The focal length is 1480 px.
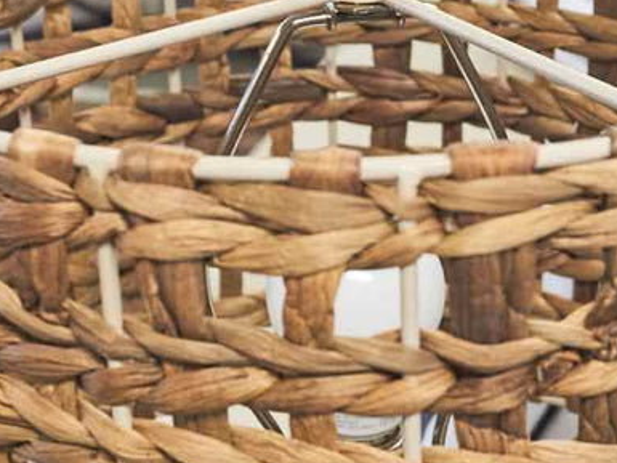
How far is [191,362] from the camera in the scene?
1.20 feet

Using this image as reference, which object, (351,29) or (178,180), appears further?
(351,29)

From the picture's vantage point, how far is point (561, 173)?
34 cm

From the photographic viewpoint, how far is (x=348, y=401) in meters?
0.36

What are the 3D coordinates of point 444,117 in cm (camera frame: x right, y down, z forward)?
(7, -6, 76)

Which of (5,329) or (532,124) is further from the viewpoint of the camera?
(532,124)

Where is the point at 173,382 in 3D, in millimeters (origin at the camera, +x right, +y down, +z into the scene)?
(-33, 37, 366)

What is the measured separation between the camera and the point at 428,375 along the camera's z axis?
36cm

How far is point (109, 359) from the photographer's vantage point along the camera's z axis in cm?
37

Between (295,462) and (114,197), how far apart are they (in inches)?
3.2

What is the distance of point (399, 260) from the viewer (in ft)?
1.15

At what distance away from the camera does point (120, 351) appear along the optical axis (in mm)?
367

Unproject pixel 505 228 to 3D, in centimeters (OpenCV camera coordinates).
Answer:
(5, 0, 35)

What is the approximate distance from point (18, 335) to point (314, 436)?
0.08 metres

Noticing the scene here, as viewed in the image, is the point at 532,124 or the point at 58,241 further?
the point at 532,124

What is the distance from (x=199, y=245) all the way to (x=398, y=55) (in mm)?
434

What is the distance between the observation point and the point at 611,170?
0.35 m

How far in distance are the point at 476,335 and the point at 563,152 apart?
5 centimetres

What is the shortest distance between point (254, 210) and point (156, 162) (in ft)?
0.08

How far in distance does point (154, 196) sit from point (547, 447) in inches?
4.7

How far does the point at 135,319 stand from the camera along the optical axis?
0.37 m
